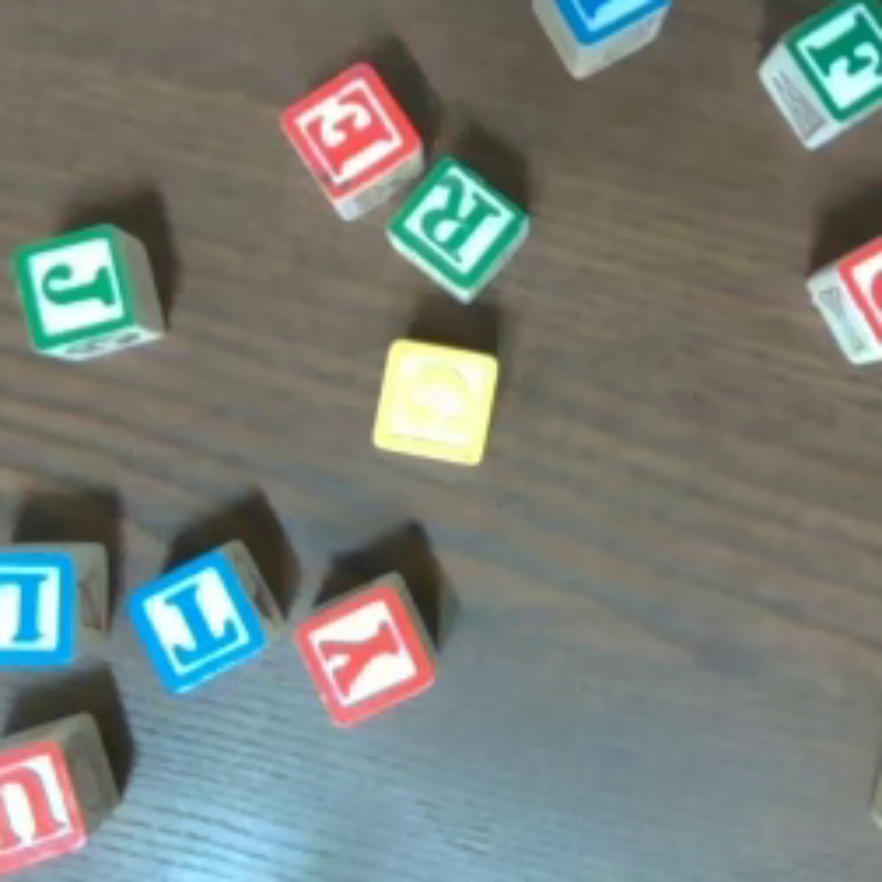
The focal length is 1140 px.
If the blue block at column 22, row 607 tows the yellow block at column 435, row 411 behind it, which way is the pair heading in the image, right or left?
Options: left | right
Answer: left
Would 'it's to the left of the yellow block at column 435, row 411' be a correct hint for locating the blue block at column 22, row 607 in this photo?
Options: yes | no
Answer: yes
